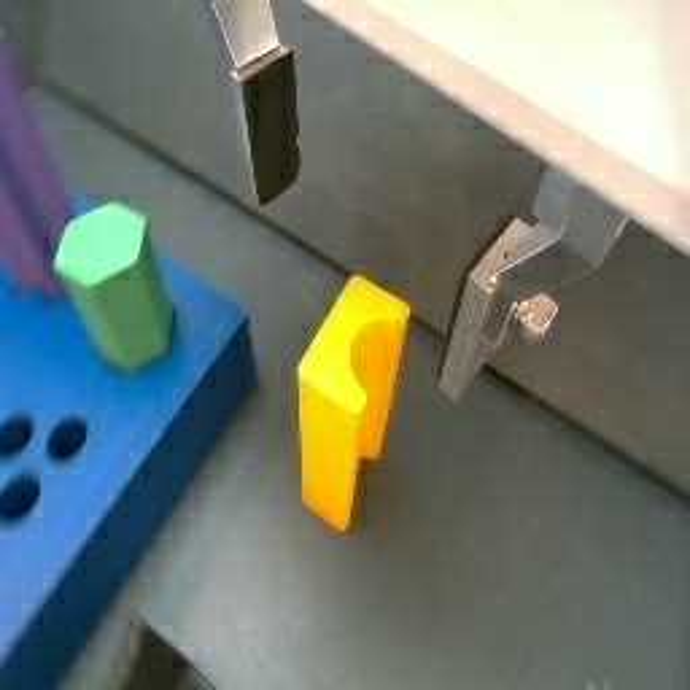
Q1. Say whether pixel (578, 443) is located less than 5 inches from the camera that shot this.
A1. No

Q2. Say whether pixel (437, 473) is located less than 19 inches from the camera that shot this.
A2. Yes

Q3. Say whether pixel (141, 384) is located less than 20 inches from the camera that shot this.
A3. Yes

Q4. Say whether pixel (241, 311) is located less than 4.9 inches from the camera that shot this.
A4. No

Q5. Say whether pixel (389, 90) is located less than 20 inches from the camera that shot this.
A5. Yes

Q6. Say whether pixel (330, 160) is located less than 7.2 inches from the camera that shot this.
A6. No

